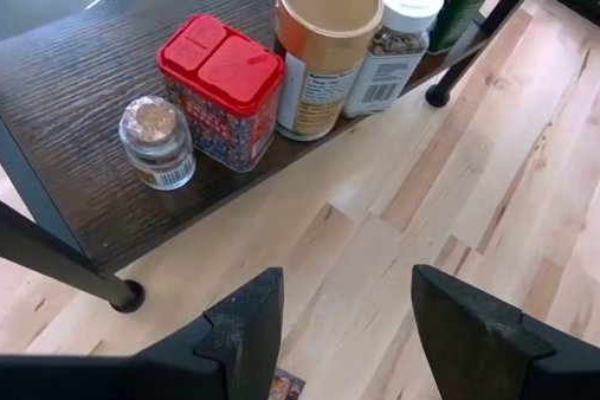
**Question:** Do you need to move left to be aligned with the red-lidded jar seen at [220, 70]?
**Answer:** yes

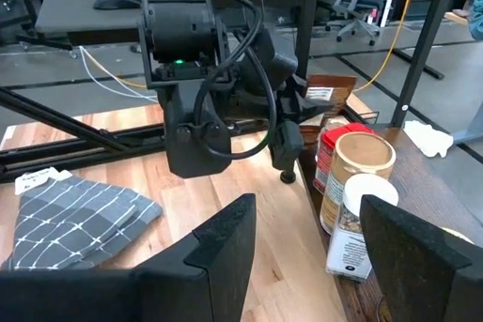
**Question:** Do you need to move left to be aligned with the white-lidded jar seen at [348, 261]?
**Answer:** no

